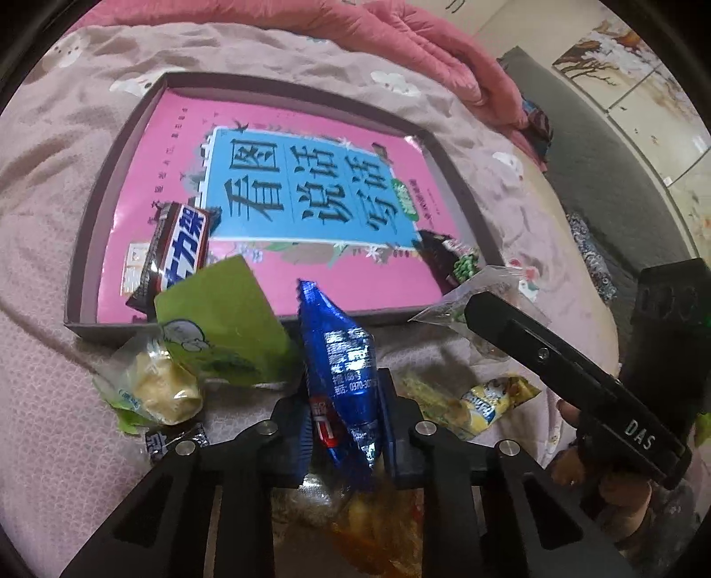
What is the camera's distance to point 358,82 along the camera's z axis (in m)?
0.303

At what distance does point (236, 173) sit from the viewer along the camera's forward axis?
0.533 ft

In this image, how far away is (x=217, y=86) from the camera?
0.551 feet

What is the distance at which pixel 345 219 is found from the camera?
0.623ft

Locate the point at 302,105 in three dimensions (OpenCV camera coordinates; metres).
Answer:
(-0.047, -0.199, 0.218)

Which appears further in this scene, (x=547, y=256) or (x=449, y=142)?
(x=547, y=256)

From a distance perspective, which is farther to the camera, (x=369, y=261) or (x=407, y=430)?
(x=369, y=261)

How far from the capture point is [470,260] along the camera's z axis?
190 millimetres

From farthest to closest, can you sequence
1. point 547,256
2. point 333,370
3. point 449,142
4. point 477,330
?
point 547,256 → point 449,142 → point 477,330 → point 333,370

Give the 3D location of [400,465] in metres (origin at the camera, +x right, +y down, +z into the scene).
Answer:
(0.014, 0.044, 0.065)

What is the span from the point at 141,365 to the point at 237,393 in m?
0.051

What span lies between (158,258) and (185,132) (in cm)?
13.4

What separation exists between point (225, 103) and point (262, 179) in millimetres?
110

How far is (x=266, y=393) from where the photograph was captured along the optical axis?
126mm

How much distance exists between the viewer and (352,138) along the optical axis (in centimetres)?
24.1

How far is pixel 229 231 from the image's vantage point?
5.71 inches

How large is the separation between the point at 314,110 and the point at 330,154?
6.9 cm

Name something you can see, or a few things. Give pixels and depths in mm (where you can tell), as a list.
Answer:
- blue foil snack packet [342,355]: 89 mm
- shallow dark tray [119,147]
- green pea packet [457,262]: 193 mm
- brown chocolate bar [177,253]: 102 mm
